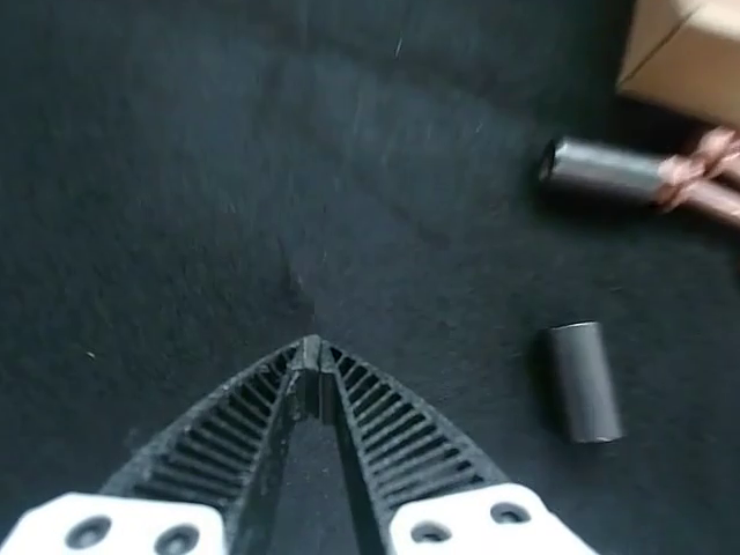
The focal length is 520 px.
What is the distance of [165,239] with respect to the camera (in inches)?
6.47

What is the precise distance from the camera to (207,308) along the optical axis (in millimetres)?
159

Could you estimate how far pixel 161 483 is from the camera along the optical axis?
0.08 m

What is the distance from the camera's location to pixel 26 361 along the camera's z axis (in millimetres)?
155

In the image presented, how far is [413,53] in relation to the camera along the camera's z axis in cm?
18.1

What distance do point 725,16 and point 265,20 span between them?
0.465ft

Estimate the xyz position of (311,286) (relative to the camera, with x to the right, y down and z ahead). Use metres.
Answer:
(-0.018, 0.003, 0.161)

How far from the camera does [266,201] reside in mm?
168

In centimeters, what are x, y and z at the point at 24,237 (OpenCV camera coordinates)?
(-10.8, -1.2, 16.4)

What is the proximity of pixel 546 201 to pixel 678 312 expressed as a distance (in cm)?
5.2

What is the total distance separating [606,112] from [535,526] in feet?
0.49

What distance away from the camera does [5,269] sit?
0.529 feet

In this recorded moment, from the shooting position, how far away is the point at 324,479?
0.15 meters

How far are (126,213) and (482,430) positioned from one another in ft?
0.42

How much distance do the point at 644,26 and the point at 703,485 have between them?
14.3 centimetres

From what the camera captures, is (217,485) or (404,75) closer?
(217,485)

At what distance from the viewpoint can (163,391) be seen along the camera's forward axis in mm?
154

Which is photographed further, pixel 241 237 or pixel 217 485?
pixel 241 237

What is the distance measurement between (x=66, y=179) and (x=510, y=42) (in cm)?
15.6

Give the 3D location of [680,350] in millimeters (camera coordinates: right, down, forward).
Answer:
(94, 23, 159)

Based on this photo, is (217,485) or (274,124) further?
(274,124)
